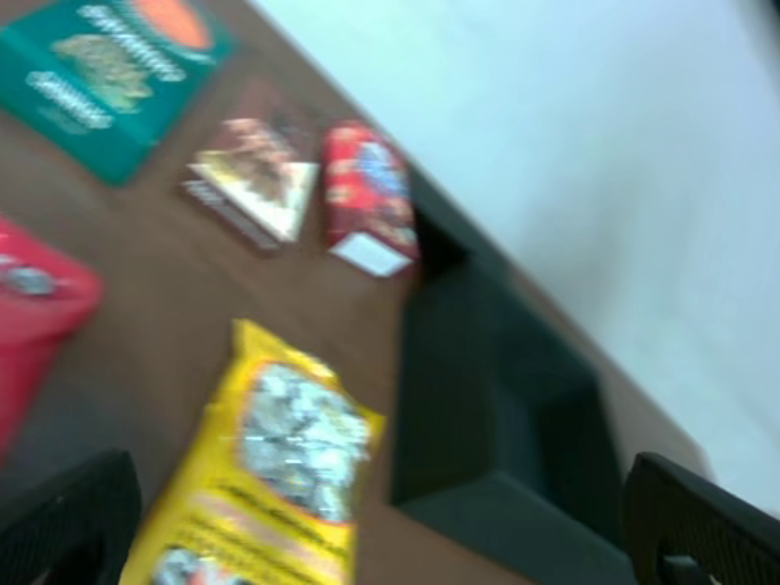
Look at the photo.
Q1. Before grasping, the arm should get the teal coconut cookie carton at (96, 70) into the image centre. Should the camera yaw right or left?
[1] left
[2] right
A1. [1] left

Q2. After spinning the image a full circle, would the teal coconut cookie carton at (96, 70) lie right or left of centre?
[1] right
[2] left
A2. [2] left

